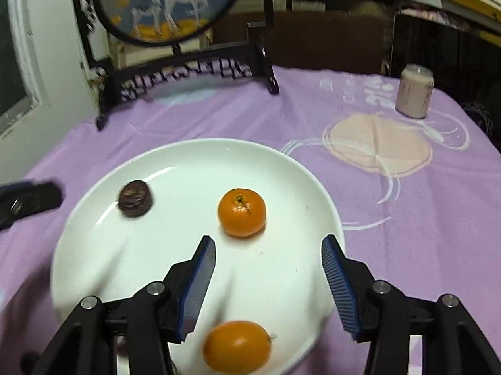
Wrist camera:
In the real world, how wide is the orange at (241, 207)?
3.9 centimetres
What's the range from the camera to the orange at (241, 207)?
18.7 centimetres
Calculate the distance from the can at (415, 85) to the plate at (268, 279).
38.5 centimetres
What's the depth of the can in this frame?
34.5 centimetres
